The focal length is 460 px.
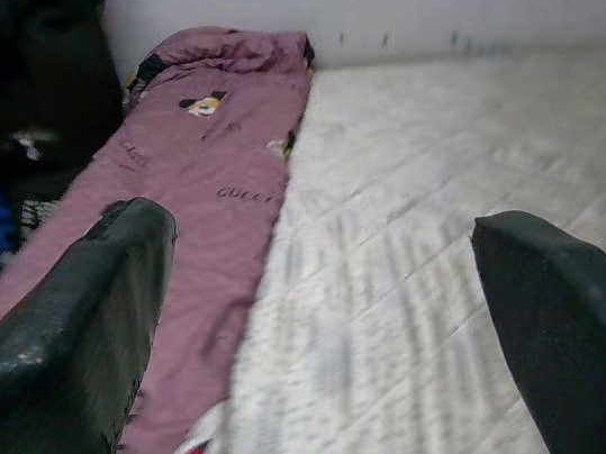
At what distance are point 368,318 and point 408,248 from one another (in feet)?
0.467

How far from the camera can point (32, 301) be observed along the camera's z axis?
0.201 feet

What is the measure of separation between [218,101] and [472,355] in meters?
0.823

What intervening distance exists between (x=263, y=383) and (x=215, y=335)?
8.0 centimetres

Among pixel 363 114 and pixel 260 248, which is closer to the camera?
pixel 260 248

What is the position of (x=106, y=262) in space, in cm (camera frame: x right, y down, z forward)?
(-3.0, 0.5, 6.9)

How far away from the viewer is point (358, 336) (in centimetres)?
55.0

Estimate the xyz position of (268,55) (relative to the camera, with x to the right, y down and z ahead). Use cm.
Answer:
(-9.2, -45.3, 118.5)

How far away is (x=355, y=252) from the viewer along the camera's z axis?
0.668 m

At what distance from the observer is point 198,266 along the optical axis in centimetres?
64.2

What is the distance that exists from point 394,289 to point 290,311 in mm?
138

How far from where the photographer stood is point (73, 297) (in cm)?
6.2

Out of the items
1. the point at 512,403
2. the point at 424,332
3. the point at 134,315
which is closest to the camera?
the point at 134,315

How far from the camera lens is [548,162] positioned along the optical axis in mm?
808

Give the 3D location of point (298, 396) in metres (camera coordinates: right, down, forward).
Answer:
(-0.005, 0.180, 0.497)

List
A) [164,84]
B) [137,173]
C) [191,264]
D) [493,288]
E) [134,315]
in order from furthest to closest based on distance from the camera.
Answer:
[164,84] → [137,173] → [191,264] → [493,288] → [134,315]

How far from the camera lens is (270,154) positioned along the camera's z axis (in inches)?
33.99

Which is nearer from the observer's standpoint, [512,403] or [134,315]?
[134,315]

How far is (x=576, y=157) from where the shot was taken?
2.667 feet

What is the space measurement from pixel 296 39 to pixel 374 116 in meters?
0.330

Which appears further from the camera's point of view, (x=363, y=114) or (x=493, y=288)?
(x=363, y=114)

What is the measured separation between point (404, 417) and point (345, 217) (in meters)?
0.339

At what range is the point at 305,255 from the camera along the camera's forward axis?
2.202 ft
